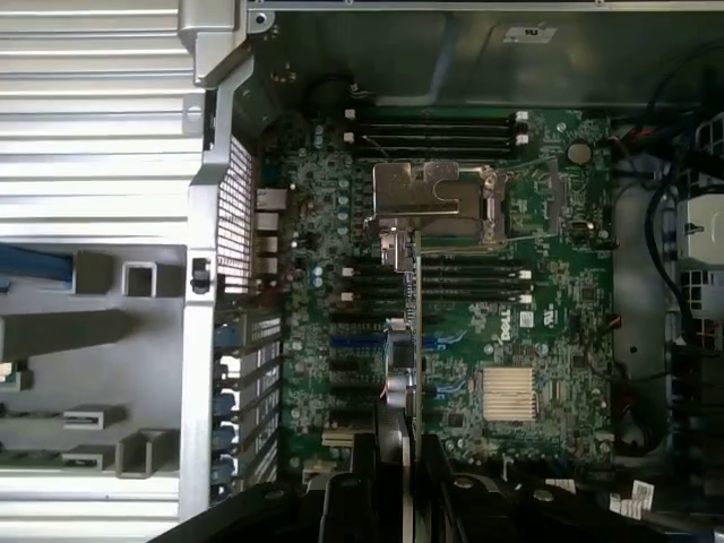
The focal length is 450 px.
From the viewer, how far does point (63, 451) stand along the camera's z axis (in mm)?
390

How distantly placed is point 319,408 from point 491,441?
149mm

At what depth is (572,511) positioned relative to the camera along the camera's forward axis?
0.086 meters

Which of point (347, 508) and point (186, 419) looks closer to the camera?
point (347, 508)

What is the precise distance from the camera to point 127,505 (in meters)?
0.398

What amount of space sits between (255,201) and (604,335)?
0.315 metres

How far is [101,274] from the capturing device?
402mm

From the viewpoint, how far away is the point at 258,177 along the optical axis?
1.239 ft

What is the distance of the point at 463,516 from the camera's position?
84 mm

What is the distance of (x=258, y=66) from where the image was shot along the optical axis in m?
0.270

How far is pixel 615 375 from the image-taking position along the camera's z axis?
37.8 cm

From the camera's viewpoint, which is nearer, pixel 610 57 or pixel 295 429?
pixel 610 57

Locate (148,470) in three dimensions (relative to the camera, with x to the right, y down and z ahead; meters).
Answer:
(-0.175, 0.159, 0.364)

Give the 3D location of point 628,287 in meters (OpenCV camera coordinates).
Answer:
(0.235, 0.010, 0.389)

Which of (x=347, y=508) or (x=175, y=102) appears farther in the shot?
(x=175, y=102)

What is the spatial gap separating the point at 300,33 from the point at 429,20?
0.082 metres

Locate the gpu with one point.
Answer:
(414, 338)
